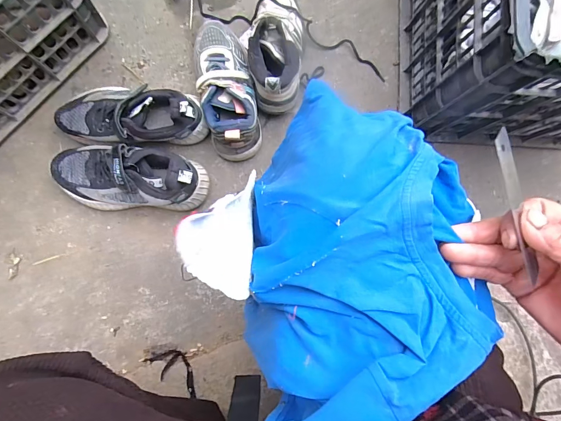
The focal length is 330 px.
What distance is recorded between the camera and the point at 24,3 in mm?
417

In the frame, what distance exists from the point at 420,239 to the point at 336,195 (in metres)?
0.062

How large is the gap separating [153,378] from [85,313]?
0.495 ft

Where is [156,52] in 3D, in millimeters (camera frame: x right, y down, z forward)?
(-212, -272, 569)

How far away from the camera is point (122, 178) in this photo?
0.479m

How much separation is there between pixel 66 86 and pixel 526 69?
0.644 metres

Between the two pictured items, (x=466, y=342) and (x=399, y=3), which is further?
(x=399, y=3)

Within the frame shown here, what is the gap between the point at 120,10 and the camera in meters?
0.569

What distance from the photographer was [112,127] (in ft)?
1.632

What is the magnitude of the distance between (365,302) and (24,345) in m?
0.559

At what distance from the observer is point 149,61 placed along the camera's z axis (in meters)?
0.566

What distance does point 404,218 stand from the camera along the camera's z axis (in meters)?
0.213

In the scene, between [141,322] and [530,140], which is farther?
[530,140]

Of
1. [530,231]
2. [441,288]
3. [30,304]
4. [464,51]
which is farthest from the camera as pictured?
[30,304]

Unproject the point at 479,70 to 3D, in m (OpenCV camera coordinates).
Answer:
(0.235, -0.164, 0.390)

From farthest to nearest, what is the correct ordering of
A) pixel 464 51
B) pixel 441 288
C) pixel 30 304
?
pixel 30 304, pixel 464 51, pixel 441 288

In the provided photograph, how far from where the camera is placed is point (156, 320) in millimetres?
538

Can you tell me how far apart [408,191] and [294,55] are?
0.356 m

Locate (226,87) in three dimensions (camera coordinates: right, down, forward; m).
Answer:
(-0.083, -0.189, 0.510)

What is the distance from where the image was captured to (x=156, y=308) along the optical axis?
1.767ft

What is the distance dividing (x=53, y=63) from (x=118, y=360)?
0.485 meters

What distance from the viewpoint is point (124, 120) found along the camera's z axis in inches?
18.77

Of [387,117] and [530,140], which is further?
[530,140]
